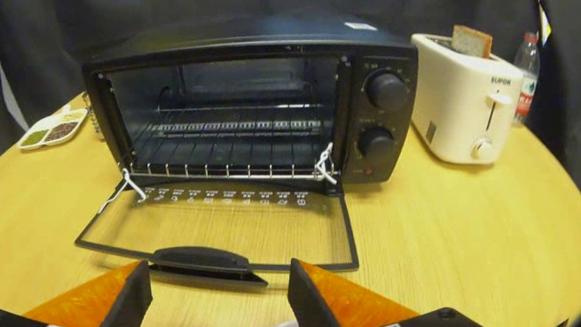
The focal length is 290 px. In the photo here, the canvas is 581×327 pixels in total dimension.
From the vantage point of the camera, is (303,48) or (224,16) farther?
(224,16)

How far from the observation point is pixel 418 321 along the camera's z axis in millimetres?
79

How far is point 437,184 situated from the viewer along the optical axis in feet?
1.149

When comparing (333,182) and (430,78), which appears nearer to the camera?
(333,182)

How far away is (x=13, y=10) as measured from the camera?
0.426 m

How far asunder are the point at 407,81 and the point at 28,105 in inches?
39.85

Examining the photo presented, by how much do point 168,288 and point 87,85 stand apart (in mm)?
245

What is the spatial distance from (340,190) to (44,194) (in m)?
0.414

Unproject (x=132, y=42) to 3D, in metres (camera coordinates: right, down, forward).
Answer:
(-0.185, -0.173, 0.287)

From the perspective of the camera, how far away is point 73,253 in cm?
24.1

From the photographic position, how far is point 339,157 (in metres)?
0.316

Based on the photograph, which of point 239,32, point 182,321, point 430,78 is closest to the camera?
point 182,321

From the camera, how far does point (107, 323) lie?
0.235 ft

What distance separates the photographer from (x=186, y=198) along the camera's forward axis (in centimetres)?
32.7

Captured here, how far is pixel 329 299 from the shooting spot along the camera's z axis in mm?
109

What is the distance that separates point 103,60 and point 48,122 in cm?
46.0

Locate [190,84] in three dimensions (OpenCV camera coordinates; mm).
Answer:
(-165, -154, 453)

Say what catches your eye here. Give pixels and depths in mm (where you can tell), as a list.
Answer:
- wooden table (475, 240)
- nearby open toaster oven (252, 99): 460 mm
